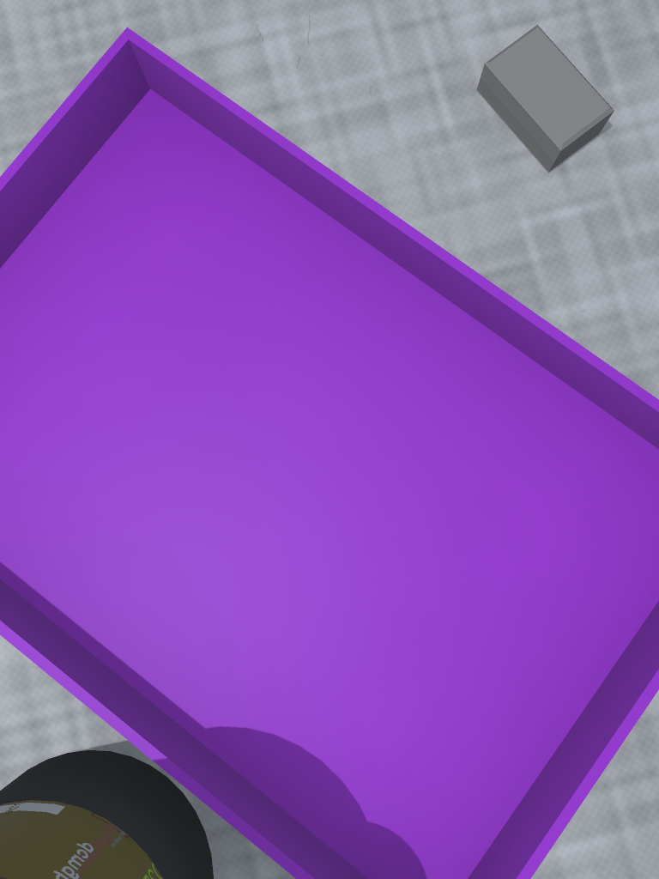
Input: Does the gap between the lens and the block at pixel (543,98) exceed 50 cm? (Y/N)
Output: N
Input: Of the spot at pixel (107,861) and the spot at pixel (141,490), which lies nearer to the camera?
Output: spot at pixel (107,861)
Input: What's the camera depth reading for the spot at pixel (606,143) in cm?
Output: 23.6
